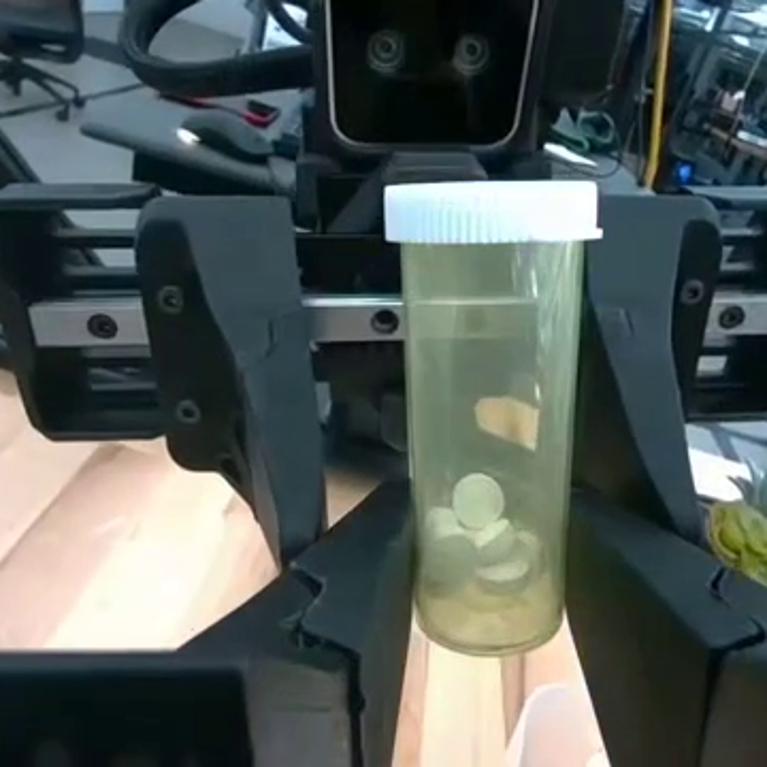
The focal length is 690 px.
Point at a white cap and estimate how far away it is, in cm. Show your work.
Pixel: (459, 211)
Edges: (384, 213), (595, 213)
Size in pixels = 595 - 384 = 211 px
Actual size ≈ 2.5 cm
Distance = focal length · actual size / size in pixels = 690 · 2.5 / 211 = 8.2 cm
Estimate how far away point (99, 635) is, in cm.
33.4
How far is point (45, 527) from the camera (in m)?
0.377
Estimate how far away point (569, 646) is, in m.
0.418
